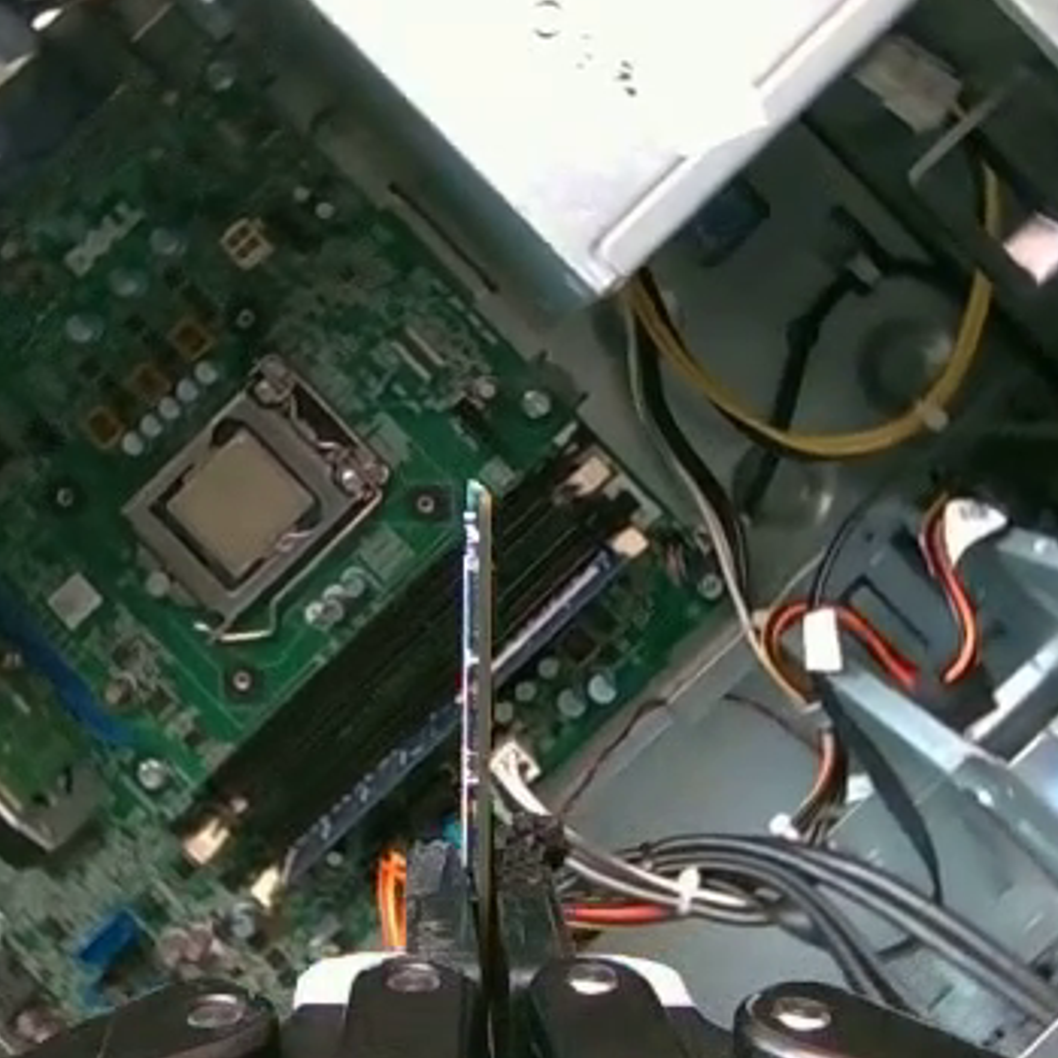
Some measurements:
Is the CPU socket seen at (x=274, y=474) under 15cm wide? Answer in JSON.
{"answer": true}
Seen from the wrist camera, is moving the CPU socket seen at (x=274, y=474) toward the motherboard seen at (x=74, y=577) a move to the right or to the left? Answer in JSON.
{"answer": "left"}
